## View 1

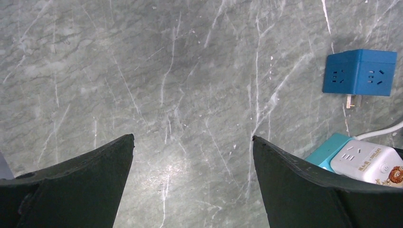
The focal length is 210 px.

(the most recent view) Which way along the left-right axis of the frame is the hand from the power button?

Left.

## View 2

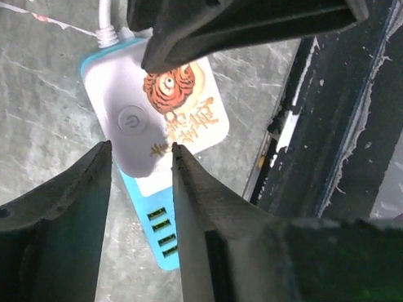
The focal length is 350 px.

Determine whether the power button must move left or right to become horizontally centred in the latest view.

Right.

